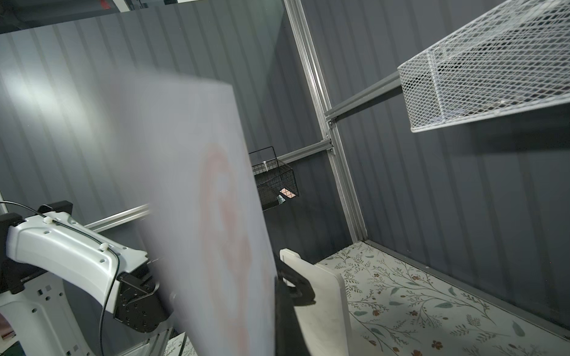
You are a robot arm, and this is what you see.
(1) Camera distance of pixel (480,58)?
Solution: 26.1 centimetres
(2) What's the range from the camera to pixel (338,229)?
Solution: 81.0 centimetres
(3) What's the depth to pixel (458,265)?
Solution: 50.7 centimetres
